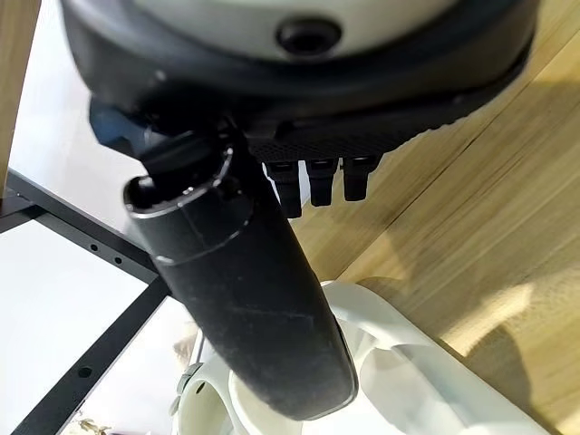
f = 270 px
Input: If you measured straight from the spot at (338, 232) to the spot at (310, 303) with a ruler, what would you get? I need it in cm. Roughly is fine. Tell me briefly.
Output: roughly 17 cm
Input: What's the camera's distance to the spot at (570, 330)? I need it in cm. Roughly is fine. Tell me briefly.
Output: 11 cm.
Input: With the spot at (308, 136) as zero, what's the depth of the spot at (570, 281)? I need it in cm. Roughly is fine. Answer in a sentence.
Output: Depth difference is 5 cm.
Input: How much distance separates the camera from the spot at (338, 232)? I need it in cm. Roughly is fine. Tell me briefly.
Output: 24 cm.
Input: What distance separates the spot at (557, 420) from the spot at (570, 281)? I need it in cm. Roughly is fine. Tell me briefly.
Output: 5 cm or so.
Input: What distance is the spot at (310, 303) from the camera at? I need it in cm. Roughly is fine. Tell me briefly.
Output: 7 cm from the camera.
